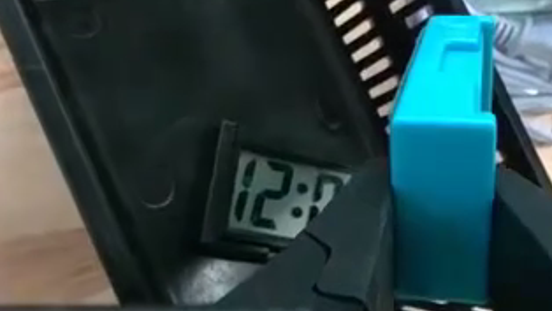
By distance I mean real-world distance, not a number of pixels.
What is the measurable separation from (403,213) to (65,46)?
0.374 ft

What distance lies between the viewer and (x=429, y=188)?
8.7cm

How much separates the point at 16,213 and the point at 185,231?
4.1cm

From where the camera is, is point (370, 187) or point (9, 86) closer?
point (370, 187)

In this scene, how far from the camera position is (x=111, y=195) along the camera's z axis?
0.159m

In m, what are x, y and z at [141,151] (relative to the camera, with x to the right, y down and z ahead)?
(-0.036, -0.001, 0.166)

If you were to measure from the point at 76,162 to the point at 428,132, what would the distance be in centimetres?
6.5

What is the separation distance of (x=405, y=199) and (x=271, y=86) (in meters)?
0.104

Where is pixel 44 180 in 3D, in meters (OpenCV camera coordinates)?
(-0.058, 0.006, 0.161)

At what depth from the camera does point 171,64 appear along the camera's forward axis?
175 mm

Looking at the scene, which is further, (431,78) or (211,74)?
(211,74)

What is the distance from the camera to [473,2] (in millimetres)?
189

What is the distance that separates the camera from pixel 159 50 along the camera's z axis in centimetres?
17.5

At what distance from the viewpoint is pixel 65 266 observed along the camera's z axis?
0.519ft

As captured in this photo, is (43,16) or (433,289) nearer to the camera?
(433,289)

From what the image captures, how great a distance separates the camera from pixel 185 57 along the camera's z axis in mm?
177

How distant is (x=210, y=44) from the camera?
0.595ft
